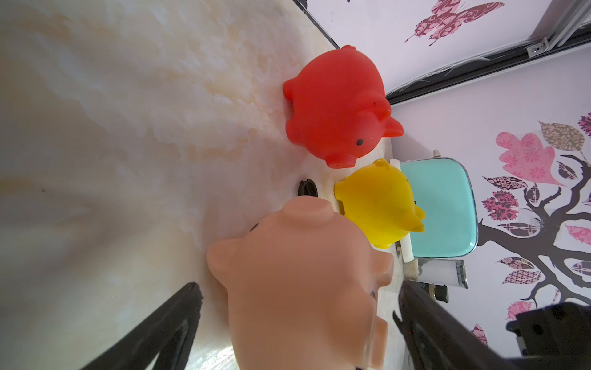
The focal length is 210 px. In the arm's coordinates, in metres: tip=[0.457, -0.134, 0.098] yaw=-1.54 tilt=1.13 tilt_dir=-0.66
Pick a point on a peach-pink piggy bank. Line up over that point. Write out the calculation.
Peach-pink piggy bank: at (302, 274)
Going straight down, the gripper lands at: (277, 291)
Offset right in the picture ≈ 0.007 m
Offset up in the picture ≈ 0.008 m
Picture right, in the arm's axes = (cos(yaw), sin(yaw)) = (cos(-1.54), sin(-1.54)) = (0.031, -1.000)
Picture up, in the arm's axes = (-sin(yaw), cos(yaw)) = (1.000, 0.031)
Move = offset right × picture right + offset up × picture up = 0.007 × (0.031, -1.000) + 0.008 × (1.000, 0.031) = (0.008, -0.007) m
New position = tip + move = (0.457, -0.134) + (0.008, -0.007) = (0.465, -0.141) m
Length of the move = √(0.008² + (-0.007)²) = 0.011 m
Lined up to begin with (within 0.02 m)? 0.011 < 0.02, so yes
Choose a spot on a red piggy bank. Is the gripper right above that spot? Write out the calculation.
Red piggy bank: at (339, 124)
Going straight down, the gripper lands at: (277, 291)
Offset right in the picture ≈ 0.080 m
Offset up in the picture ≈ 0.124 m
Picture right, in the arm's axes = (cos(yaw), sin(yaw)) = (cos(-1.54), sin(-1.54)) = (0.031, -1.000)
Picture up, in the arm's axes = (-sin(yaw), cos(yaw)) = (1.000, 0.031)
Move = offset right × picture right + offset up × picture up = 0.080 × (0.031, -1.000) + 0.124 × (1.000, 0.031) = (0.126, -0.076) m
New position = tip + move = (0.457, -0.134) + (0.126, -0.076) = (0.583, -0.210) m
Length of the move = √(0.126² + (-0.076)²) = 0.147 m
Lined up (within 0.02 m)? 0.147 ≥ 0.02, so no
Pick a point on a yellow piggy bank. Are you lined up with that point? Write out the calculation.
Yellow piggy bank: at (374, 193)
Going straight down, the gripper lands at: (277, 291)
Offset right in the picture ≈ 0.202 m
Offset up in the picture ≈ 0.084 m
Picture right, in the arm's axes = (cos(yaw), sin(yaw)) = (cos(-1.54), sin(-1.54)) = (0.031, -1.000)
Picture up, in the arm's axes = (-sin(yaw), cos(yaw)) = (1.000, 0.031)
Move = offset right × picture right + offset up × picture up = 0.202 × (0.031, -1.000) + 0.084 × (1.000, 0.031) = (0.090, -0.199) m
New position = tip + move = (0.457, -0.134) + (0.090, -0.199) = (0.547, -0.333) m
Length of the move = √(0.090² + (-0.199)²) = 0.218 m
Lined up (within 0.02 m)? 0.218 ≥ 0.02, so no
